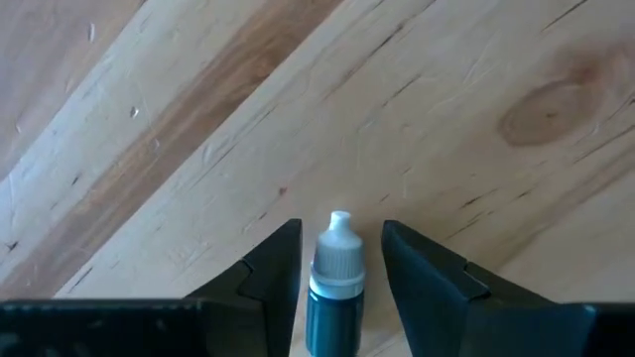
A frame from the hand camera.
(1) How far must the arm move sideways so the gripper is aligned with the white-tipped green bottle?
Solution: Left 0.004 m.
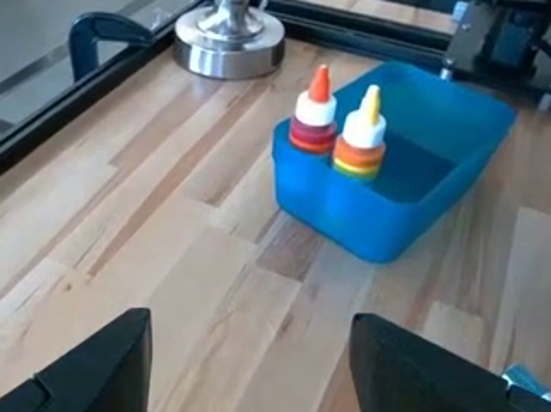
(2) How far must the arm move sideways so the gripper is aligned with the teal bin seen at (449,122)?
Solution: Right 0.199 m.
